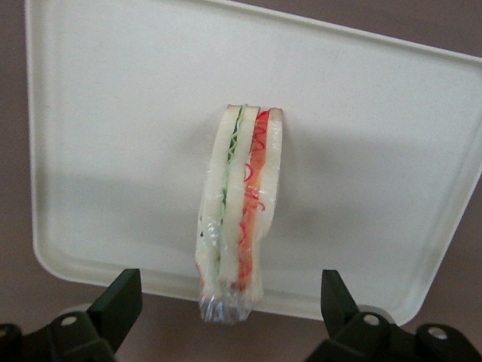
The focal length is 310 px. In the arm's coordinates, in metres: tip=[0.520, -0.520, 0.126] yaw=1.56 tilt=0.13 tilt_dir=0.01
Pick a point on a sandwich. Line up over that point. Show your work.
Sandwich: pixel (239, 212)
Where the gripper would land: (237, 241)
Gap right in the picture ~ 0.002 m
Gap up in the picture ~ 0.017 m
Picture right, in the arm's axes = (cos(yaw), sin(yaw)) = (cos(1.56), sin(1.56)) = (0.011, 1.000)
Picture up, in the arm's axes = (-sin(yaw), cos(yaw)) = (-1.000, 0.011)
Move = gap right * picture right + gap up * picture up = 0.002 * (0.011, 1.000) + 0.017 * (-1.000, 0.011) = (-0.017, 0.002) m
Goal = tip + move = (0.520, -0.520) + (-0.017, 0.002) = (0.503, -0.518) m
Length of the move = sqrt((-0.017)**2 + 0.002**2) = 0.017 m
Lined up before moving (within 0.02 m)? 0.017 < 0.02, so yes
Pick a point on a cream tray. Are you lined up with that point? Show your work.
Cream tray: pixel (119, 123)
Where the gripper would land: (237, 241)
Gap right in the picture ~ -0.102 m
Gap up in the picture ~ 0.064 m
Picture right, in the arm's axes = (cos(yaw), sin(yaw)) = (cos(1.56), sin(1.56)) = (0.011, 1.000)
Picture up, in the arm's axes = (-sin(yaw), cos(yaw)) = (-1.000, 0.011)
Move = gap right * picture right + gap up * picture up = -0.102 * (0.011, 1.000) + 0.064 * (-1.000, 0.011) = (-0.065, -0.101) m
Goal = tip + move = (0.520, -0.520) + (-0.065, -0.101) = (0.455, -0.621) m
Length of the move = sqrt((-0.065)**2 + (-0.101)**2) = 0.120 m
Lined up (within 0.02 m)? 0.120 >= 0.02, so no
